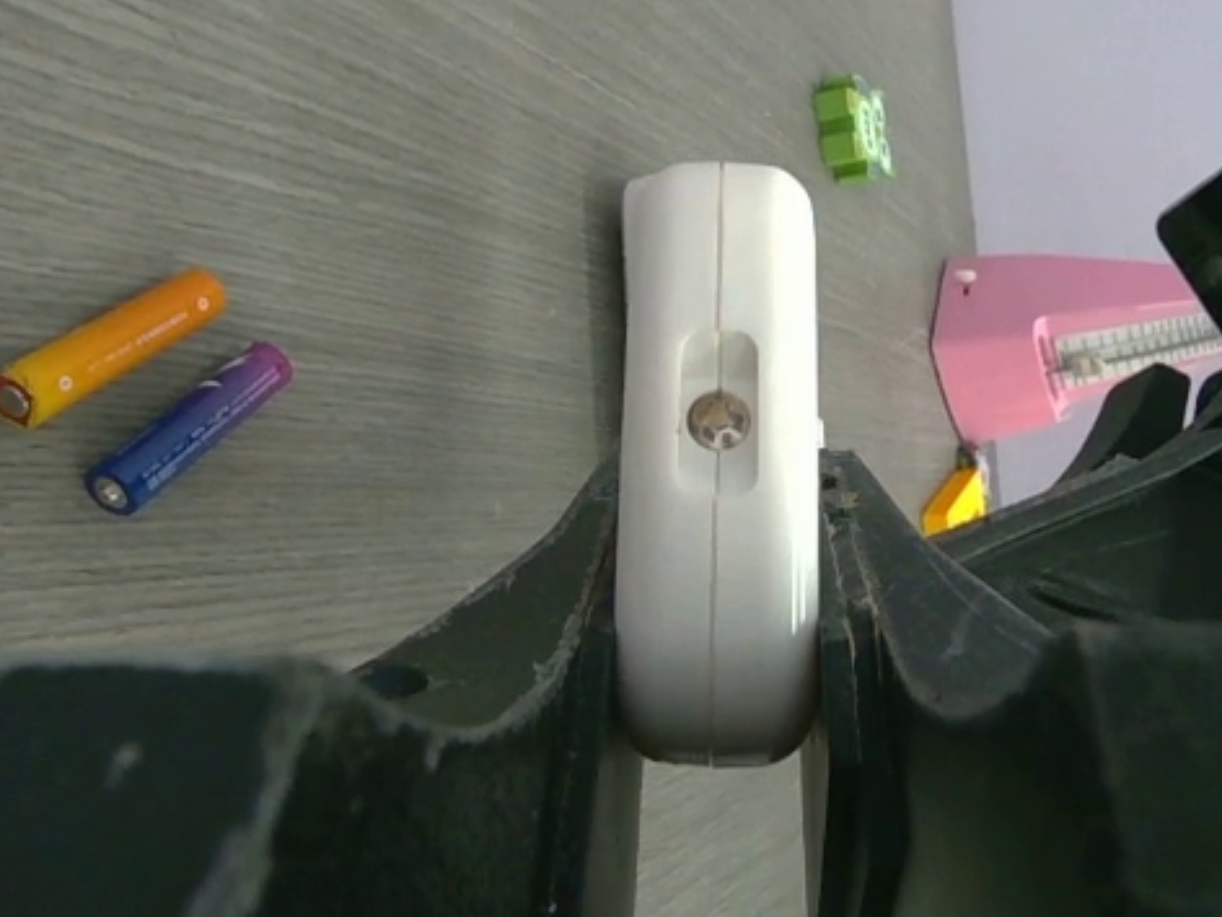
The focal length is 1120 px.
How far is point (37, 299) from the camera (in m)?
0.186
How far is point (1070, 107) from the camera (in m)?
0.919
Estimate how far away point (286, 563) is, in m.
0.226
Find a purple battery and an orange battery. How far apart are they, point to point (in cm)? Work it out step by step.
Purple battery: at (146, 464), depth ≈ 19.0 cm
Orange battery: at (94, 356), depth ≈ 18.4 cm
Offset across the image ≈ 2.0 cm
Depth offset = 19.0 - 18.4 = 0.6 cm
Straight-line distance = √(offset across the image² + depth offset²) = √(2.0² + 0.6²) = 2.1 cm
